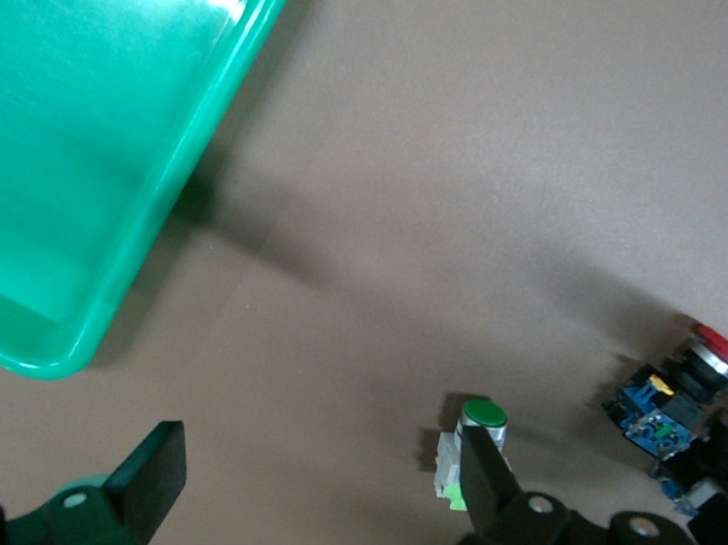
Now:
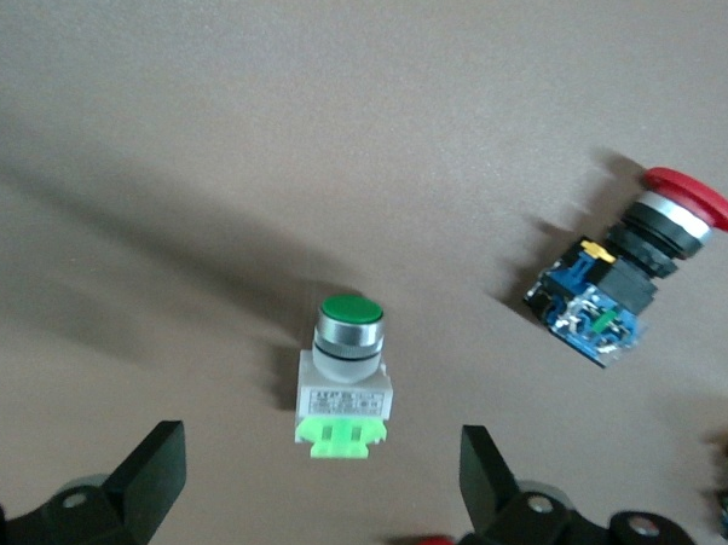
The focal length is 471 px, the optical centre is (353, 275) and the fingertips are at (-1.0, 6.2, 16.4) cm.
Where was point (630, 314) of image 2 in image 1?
[683, 428]
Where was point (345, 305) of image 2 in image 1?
[481, 411]
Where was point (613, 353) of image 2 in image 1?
[669, 452]
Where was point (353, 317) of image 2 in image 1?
[486, 421]
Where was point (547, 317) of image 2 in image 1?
[621, 423]
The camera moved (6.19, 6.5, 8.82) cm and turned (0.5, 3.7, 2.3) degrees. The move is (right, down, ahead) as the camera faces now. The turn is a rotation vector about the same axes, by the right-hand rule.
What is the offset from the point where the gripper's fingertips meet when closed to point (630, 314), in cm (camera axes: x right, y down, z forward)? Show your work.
In image 1: (683, 428)
Lens distortion: small
Without the rotation = (683, 428) rotated by (-0.5, -3.7, -2.3) degrees = (646, 414)
Disparity in y = 414 - 314 = 100 px
Pixels from centre = 414 - 275 = 139 px
Depth = (focal length · move down - pixels from centre · move ahead) / disparity = (471 · 6.5 - 139 · 8.82) / 100 = (3061.5 - 1225.98) / 100 = 1835.52 / 100 = 18.4 cm
Right of the camera = (x - centre x) · depth / focal length = (630 - 353) · 18.4 / 471 = 10.8 cm
Down from the camera = (y - centre y) · depth / focal length = (314 - 275) · 18.4 / 471 = 1.5 cm
Offset = (right, down, depth) - fingertips = (10.8, 1.5, 18.4) - (-1.0, 6.2, 16.4) = (11.8, -4.7, 2.0) cm
Between the fingers? no
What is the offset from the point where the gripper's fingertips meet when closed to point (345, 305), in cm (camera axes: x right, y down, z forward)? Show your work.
In image 1: (481, 411)
Lens distortion: small
Without the rotation = (481, 411) rotated by (-0.5, -3.7, -2.3) degrees = (454, 409)
Disparity in x = 454 - 345 = 109 px
Pixels from centre = 454 - 353 = 101 px
Depth = (focal length · move right - pixels from centre · move ahead) / disparity = (471 · 6.19 - 101 · 8.82) / 109 = (2915.49 - 890.82) / 109 = 2024.67 / 109 = 18.6 cm
Right of the camera = (x - centre x) · depth / focal length = (345 - 353) · 18.6 / 471 = -0.3 cm
Down from the camera = (y - centre y) · depth / focal length = (305 - 275) · 18.6 / 471 = 1.2 cm
Offset = (right, down, depth) - fingertips = (-0.3, 1.2, 18.6) - (-1.0, 6.2, 16.4) = (0.7, -5.0, 2.2) cm
Between the fingers? no
